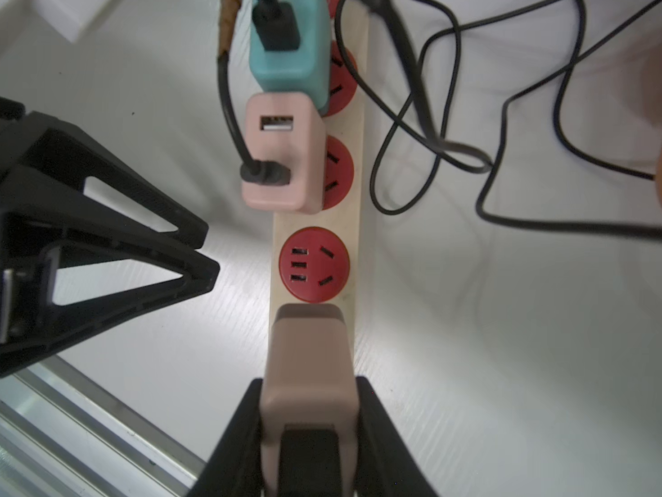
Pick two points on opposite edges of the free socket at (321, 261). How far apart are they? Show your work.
Real size ≈ 3.7 cm
Edge pixels: (280, 276), (348, 253)
Size in pixels = √((348 - 280)² + (276 - 253)²) = 72 px
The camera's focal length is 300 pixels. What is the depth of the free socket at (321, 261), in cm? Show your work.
Distance from the camera = focal length × real size / size in pixels = 300 × 3.7 / 72 = 15.4 cm
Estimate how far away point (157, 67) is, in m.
0.199
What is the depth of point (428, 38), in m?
0.177
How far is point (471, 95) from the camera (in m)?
0.175
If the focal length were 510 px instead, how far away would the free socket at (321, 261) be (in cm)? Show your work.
Distance from the camera = focal length × real size / size in pixels = 510 × 3.7 / 72 = 26.2 cm
